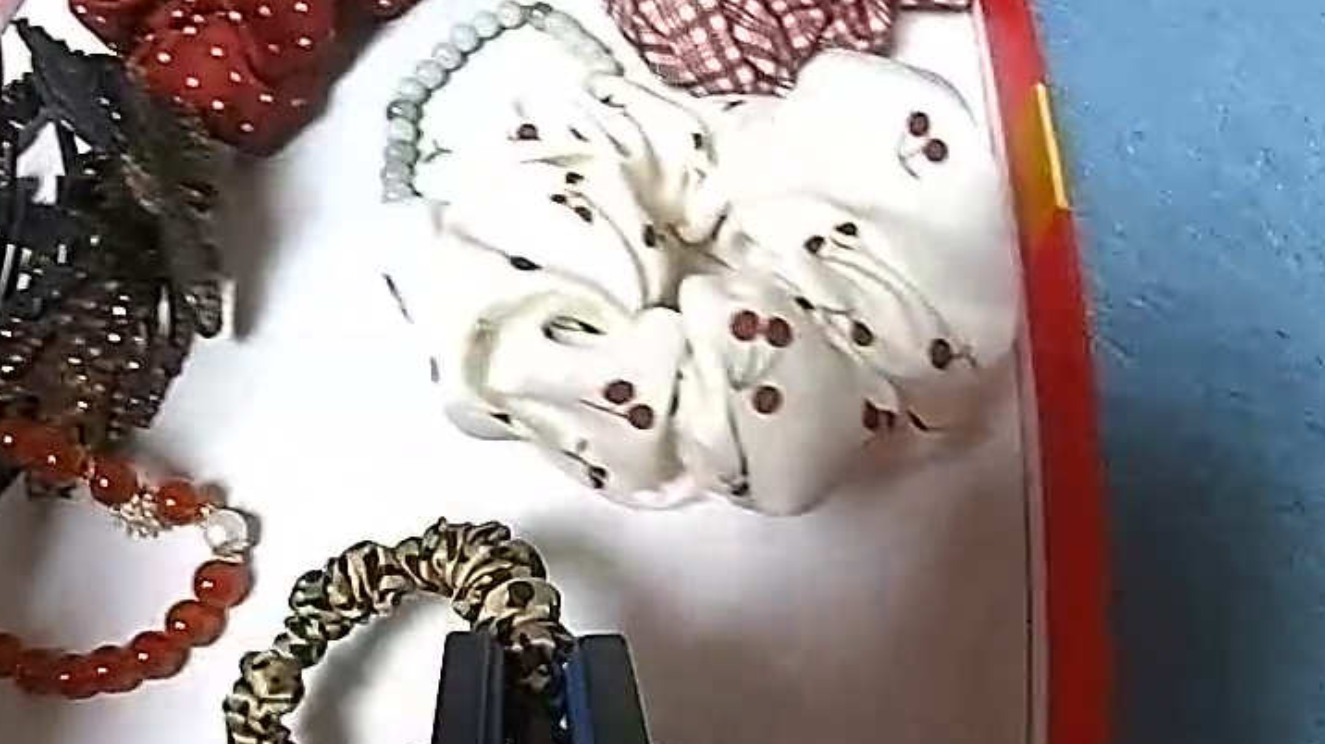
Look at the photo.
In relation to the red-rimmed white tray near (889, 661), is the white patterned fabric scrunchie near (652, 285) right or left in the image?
left
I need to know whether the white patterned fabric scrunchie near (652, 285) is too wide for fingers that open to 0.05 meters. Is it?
yes
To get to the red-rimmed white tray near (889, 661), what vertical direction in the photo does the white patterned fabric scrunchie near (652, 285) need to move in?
down
